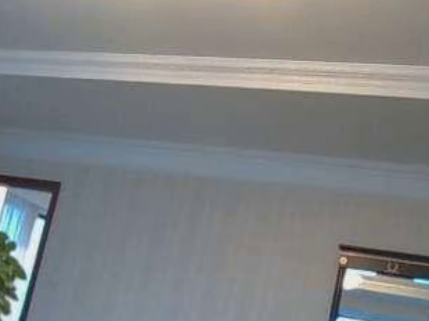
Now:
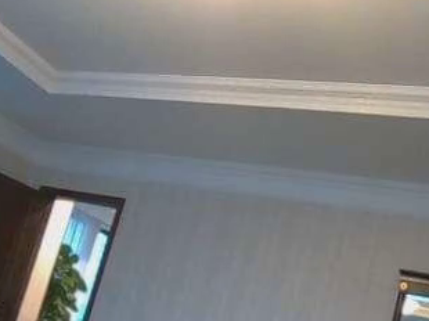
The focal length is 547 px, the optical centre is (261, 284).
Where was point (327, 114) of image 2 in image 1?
[261, 91]
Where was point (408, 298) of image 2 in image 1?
[348, 272]
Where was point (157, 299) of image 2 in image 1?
[98, 284]
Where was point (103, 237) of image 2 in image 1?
[41, 222]
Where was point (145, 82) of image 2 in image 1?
[74, 60]
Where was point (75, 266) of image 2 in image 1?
[12, 253]
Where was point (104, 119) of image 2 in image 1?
[33, 100]
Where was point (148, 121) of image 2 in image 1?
[80, 101]
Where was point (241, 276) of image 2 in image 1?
[183, 257]
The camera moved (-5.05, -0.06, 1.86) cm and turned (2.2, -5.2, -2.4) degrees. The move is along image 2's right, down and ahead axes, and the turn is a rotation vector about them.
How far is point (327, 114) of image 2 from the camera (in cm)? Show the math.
In image 1: (261, 91)
Lens distortion: small
With the camera's turn undone = (261, 91) rotated by (-2.2, 5.2, 2.4) degrees = (318, 115)
Parallax in x = 318 - 327 = -9 px, too small to triangulate
Estimated depth ≈ 304.3 cm
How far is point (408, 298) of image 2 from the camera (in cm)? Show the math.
In image 1: (348, 272)
Lens distortion: small
With the camera's turn undone = (348, 272) rotated by (-2.2, 5.2, 2.4) degrees = (400, 298)
Parallax in x = 400 - 408 = -8 px, too small to triangulate
Estimated depth ≈ 352.6 cm
